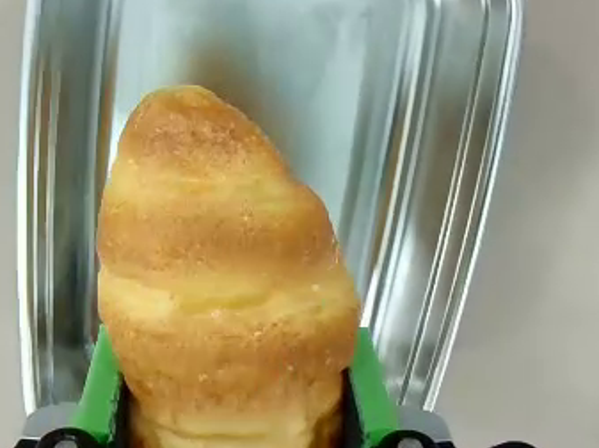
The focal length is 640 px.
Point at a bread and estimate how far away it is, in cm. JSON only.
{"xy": [226, 301], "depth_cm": 11.1}
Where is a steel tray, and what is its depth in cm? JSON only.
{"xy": [278, 31], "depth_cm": 20.6}
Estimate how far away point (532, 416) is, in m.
0.263
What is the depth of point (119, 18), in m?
0.201
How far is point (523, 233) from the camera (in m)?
0.233
